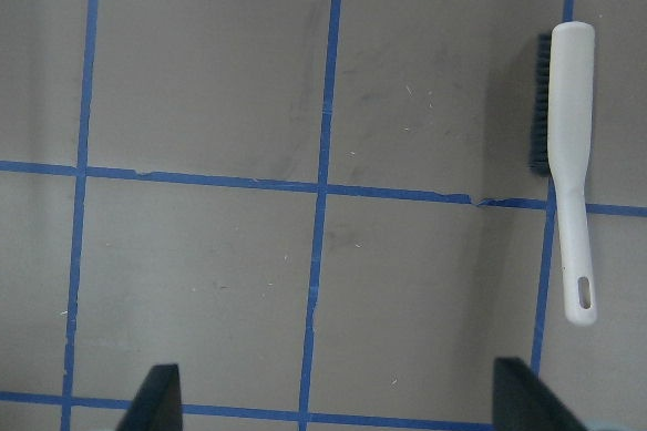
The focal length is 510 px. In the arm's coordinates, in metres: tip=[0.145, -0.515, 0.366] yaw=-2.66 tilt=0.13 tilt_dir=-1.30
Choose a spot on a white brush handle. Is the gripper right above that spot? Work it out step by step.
White brush handle: at (572, 37)
Where the gripper would land: (300, 253)
Offset right in the image ≈ 0.251 m
Offset up in the image ≈ 0.196 m
Image right, in the arm's axes = (cos(yaw), sin(yaw)) = (cos(-2.66), sin(-2.66)) = (-0.886, -0.463)
Image up, in the arm's axes = (-sin(yaw), cos(yaw)) = (0.463, -0.886)
Move = offset right * image right + offset up * image up = 0.251 * (-0.886, -0.463) + 0.196 * (0.463, -0.886) = (-0.132, -0.290) m
Target = tip + move = (0.145, -0.515) + (-0.132, -0.290) = (0.013, -0.805) m
Length of the move = sqrt((-0.132)^2 + (-0.290)^2) = 0.319 m
Lined up (within 0.02 m)? 0.319 >= 0.02, so no
